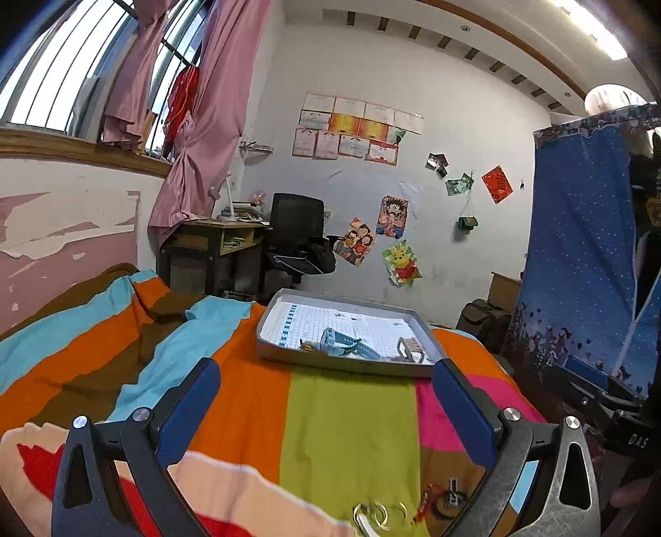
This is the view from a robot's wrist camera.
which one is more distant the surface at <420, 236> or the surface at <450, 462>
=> the surface at <420, 236>
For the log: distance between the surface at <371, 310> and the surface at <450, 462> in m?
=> Roughly 0.41 m in a straight line.
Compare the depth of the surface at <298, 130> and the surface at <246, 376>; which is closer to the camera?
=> The surface at <246, 376> is closer.
